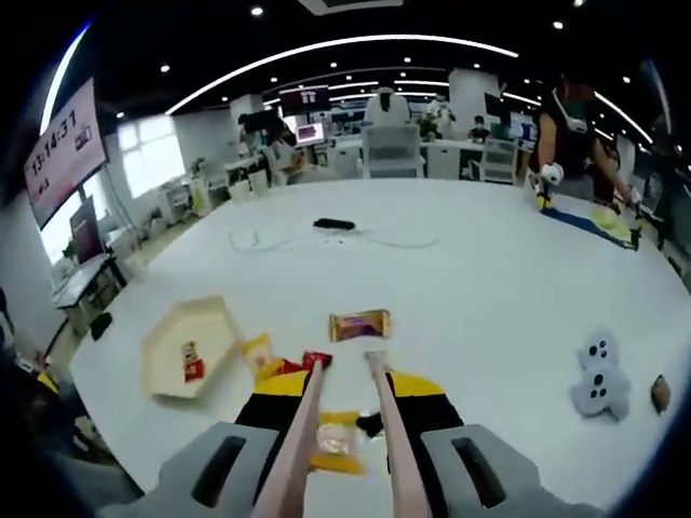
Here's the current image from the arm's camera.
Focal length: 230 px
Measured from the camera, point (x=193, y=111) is 11.9 ft away.
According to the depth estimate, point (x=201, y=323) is 1.1 ft from the camera.
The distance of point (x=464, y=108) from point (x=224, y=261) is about 17.6 ft.
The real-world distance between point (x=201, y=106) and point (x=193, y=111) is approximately 1.0 ft.
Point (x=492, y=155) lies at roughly 6.7 ft from the camera.
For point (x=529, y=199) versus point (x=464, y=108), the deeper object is point (x=464, y=108).
